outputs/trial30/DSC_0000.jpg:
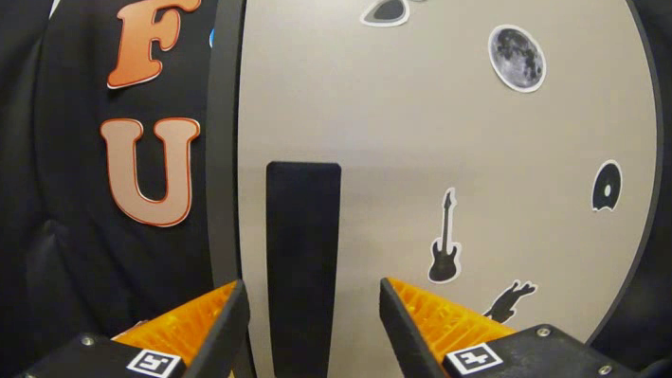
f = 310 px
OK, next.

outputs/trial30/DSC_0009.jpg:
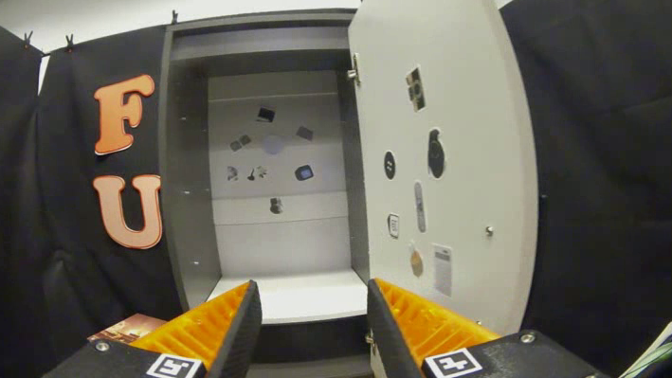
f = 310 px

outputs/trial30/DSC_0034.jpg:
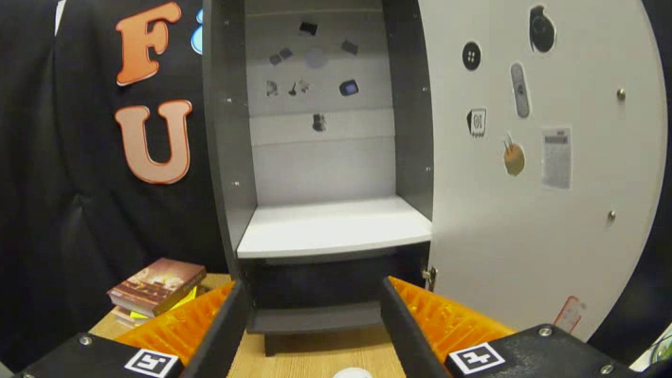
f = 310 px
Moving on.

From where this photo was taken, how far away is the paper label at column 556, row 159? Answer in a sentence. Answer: Looking through the camera, the paper label at column 556, row 159 is about 22.2 cm away.
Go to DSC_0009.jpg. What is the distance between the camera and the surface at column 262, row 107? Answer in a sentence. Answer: The picture puts the surface at column 262, row 107 at a depth of 76.7 cm.
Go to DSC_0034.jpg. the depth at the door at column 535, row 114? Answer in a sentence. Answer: The camera depth at the door at column 535, row 114 is 23.9 cm.
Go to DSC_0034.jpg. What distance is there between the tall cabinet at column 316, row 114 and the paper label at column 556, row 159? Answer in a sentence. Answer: The distance of the tall cabinet at column 316, row 114 from the paper label at column 556, row 159 is about 56.1 cm.
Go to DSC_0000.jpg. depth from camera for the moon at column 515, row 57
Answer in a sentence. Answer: Relative to the camera, the moon at column 515, row 57 sits at a depth of 14.0 cm.
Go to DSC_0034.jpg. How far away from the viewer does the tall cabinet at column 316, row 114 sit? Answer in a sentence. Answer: Seen from the camera, the tall cabinet at column 316, row 114 lies at a depth of 70.0 cm.
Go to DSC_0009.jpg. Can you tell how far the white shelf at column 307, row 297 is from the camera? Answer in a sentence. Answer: From where the picture was taken, the white shelf at column 307, row 297 is about 61.3 cm away.
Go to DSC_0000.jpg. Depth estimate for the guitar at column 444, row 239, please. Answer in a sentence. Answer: Along the camera's viewing axis, the guitar at column 444, row 239 is 15.5 cm out.
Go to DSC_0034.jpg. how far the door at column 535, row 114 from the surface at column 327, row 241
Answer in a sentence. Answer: A string stretched from the door at column 535, row 114 to the surface at column 327, row 241 would measure 37.1 cm.
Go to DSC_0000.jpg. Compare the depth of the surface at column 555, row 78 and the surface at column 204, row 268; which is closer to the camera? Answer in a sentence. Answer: When the surface at column 555, row 78 and the surface at column 204, row 268 are compared by distance to the camera, the closer is the surface at column 555, row 78.
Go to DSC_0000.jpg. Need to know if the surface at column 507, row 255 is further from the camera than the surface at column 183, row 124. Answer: no
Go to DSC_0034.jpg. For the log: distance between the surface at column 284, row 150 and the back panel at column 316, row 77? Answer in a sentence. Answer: The direct distance between the surface at column 284, row 150 and the back panel at column 316, row 77 works out to 21.3 cm.
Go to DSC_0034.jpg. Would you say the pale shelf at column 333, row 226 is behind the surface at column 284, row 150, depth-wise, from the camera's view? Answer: no
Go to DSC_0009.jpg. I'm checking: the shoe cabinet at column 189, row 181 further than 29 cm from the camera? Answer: yes
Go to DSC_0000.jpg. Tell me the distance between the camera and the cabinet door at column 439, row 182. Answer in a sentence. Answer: The cabinet door at column 439, row 182 is at a depth of 14.9 cm.
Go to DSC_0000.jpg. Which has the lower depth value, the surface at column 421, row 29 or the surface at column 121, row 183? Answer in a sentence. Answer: Looking at the surface at column 421, row 29 and the surface at column 121, row 183, what sits nearer the lens is the surface at column 421, row 29.
